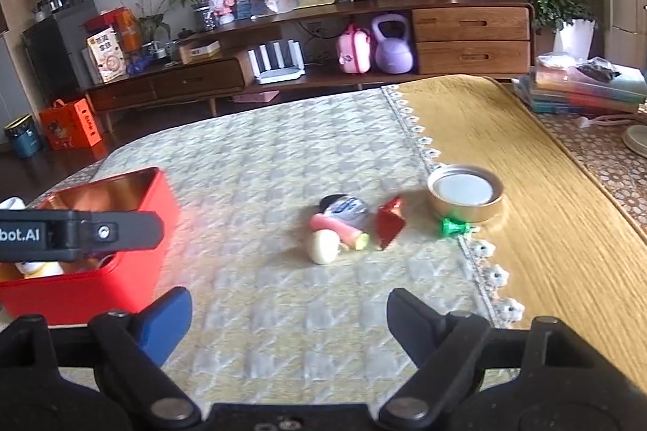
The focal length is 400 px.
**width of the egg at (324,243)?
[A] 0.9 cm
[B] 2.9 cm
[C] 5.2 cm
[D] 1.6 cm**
B

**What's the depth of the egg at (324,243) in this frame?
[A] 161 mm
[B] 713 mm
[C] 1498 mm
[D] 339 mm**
D

